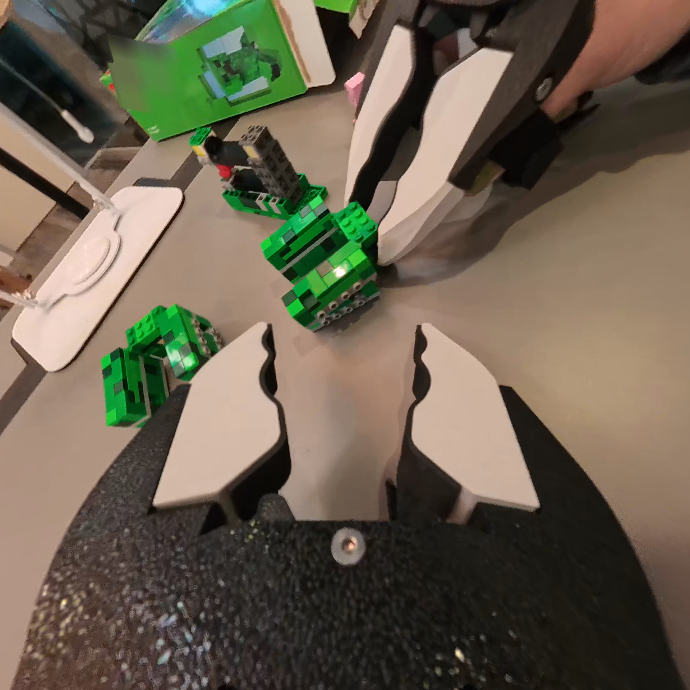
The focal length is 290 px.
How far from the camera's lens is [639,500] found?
0.101 metres

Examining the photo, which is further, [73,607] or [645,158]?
[645,158]

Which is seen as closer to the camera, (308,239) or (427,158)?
(427,158)

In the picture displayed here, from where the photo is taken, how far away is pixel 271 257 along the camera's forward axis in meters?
0.177

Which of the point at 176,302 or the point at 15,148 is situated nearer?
the point at 176,302

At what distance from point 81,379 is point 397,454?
28.6 cm

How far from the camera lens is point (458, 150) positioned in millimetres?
114

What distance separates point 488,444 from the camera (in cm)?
7.2

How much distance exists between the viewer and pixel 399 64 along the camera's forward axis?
135mm

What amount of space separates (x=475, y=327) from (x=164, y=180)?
1.332 feet

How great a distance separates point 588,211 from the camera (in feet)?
0.484

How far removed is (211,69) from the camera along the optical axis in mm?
304

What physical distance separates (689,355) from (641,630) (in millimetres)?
117

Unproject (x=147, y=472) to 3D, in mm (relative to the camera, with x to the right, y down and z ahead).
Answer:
(-44, 28, 65)

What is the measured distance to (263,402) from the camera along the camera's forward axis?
83 mm

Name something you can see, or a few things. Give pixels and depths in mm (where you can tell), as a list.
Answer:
- green Lego box (209,70): 306 mm
- clear stand (93,272)

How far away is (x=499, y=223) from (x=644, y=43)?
0.250 feet

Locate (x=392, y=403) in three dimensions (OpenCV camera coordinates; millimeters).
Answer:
(24, 30, 147)
